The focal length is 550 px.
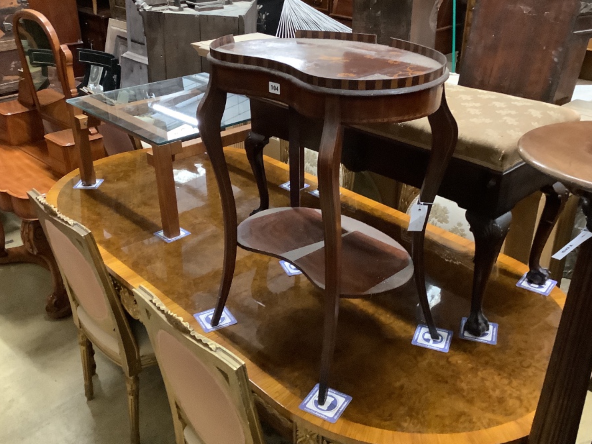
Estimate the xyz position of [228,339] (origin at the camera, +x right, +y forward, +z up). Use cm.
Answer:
(-19, 152, -32)

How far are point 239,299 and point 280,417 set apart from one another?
18.2 inches

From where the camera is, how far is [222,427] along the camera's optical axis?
45.7 inches

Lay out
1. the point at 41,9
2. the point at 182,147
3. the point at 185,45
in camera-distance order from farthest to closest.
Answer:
the point at 41,9
the point at 185,45
the point at 182,147

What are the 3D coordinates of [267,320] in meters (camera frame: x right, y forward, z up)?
(-0.08, 1.59, -0.29)

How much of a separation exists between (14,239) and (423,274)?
2.54 m

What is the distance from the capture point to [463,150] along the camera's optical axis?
4.48ft

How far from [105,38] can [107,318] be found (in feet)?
12.2

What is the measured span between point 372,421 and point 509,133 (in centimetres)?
77

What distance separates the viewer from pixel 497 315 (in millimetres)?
1595

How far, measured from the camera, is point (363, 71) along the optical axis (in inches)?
43.7

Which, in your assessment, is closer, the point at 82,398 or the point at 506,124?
the point at 506,124

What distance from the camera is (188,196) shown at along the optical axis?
2359 millimetres

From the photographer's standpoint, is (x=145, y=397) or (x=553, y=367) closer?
(x=553, y=367)

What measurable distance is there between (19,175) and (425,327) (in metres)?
2.03

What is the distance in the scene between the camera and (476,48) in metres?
1.98

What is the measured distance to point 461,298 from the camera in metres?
1.68

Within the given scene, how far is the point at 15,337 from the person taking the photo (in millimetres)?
2374

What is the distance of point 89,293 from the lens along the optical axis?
1.65 metres

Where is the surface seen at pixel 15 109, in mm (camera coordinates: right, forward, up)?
(-1432, 2829, 574)

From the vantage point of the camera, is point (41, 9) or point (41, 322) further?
point (41, 9)

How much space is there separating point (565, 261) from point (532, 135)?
1778 millimetres

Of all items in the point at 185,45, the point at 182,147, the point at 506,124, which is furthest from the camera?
the point at 185,45
